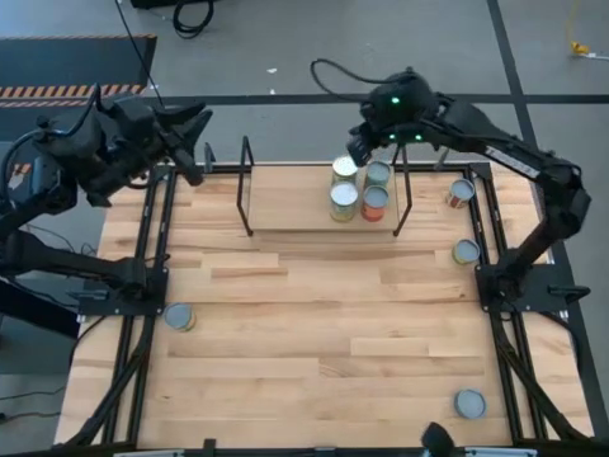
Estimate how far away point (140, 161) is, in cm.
57.6
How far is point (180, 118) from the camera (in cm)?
62.6
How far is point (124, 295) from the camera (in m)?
0.912
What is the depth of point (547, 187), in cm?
65.9
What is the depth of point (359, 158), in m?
0.773
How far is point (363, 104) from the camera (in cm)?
75.5
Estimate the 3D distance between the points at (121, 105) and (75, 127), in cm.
6.4
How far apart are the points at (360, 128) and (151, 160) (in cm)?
40.6
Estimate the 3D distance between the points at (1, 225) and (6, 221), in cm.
1.5
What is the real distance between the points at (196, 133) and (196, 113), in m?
0.039
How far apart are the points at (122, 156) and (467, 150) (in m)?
0.542
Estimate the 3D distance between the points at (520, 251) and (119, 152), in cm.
77.1
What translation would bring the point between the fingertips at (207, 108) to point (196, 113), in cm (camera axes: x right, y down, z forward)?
-1.9, 0.7, 0.5
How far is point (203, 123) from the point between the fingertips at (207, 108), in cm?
2.8
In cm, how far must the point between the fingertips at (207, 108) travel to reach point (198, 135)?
4.5
